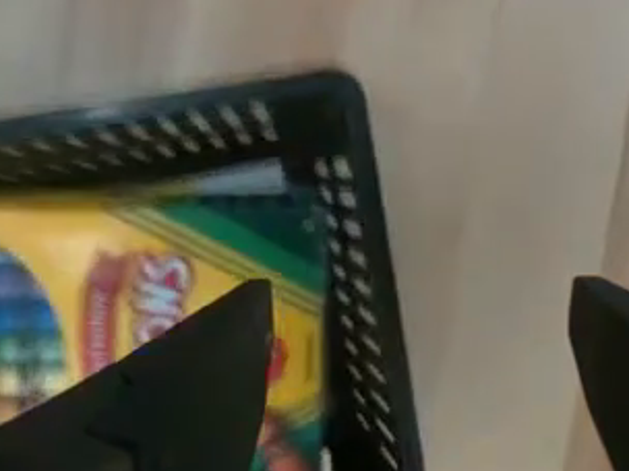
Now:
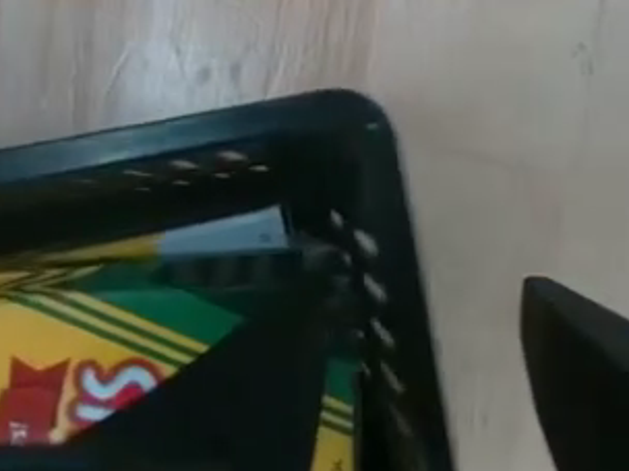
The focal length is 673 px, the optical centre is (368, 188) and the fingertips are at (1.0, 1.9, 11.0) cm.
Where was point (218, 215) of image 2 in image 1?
[239, 169]
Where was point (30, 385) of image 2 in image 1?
[108, 267]
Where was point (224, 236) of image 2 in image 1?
[244, 183]
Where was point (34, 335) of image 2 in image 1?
[116, 235]
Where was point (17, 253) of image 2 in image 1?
[100, 184]
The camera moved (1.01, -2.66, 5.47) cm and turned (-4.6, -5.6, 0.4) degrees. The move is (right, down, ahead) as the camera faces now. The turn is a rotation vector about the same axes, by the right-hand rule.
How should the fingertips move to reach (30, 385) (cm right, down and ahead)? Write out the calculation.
In image 1: (108, 267)
Lens distortion: small
Without the rotation = (108, 267) rotated by (4.6, 5.6, -0.4) degrees = (183, 212)
Parallax in y = 212 − 385 = -173 px
Pixels from centre = 212 − 188 = 24 px
Depth = (focal length × move down − pixels from centre × move ahead) / parallax = (673 × (-2.66) − 24 × 5.47) / (-173) = (-1790.18 − 131.28) / (-173) = -1921.46 / (-173) = 11.1 cm
Right of the camera = (x − centre x) × depth / focal length = (30 − 368) × 11.1 / 673 = -5.6 cm
Down from the camera = (y − centre y) × depth / focal length = (385 − 188) × 11.1 / 673 = 3.2 cm
Offset = (right, down, depth) − fingertips = (-5.6, 3.2, 11.1) − (1.0, 1.9, 11.0) = (-6.6, 1.3, 0.1) cm
If I closed now, would that point be between the fingertips? no
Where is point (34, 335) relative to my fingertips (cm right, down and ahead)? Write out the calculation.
In image 1: (116, 235)
Lens distortion: small
Without the rotation = (116, 235) rotated by (4.6, 5.6, -0.4) degrees = (189, 182)
Parallax in x = 189 − 34 = 155 px
Pixels from centre = 189 − 368 = -179 px
Depth = (focal length × move right − pixels from centre × move ahead) / parallax = (673 × 1.01 − (-179) × 5.47) / 155 = (679.73 − (-979.13)) / 155 = 1658.86 / 155 = 10.7 cm
Right of the camera = (x − centre x) × depth / focal length = (34 − 368) × 10.7 / 673 = -5.3 cm
Down from the camera = (y − centre y) × depth / focal length = (335 − 188) × 10.7 / 673 = 2.3 cm
Offset = (right, down, depth) − fingertips = (-5.3, 2.3, 10.7) − (1.0, 1.9, 11.0) = (-6.3, 0.4, -0.3) cm
If I closed now, would that point be between the fingertips? no
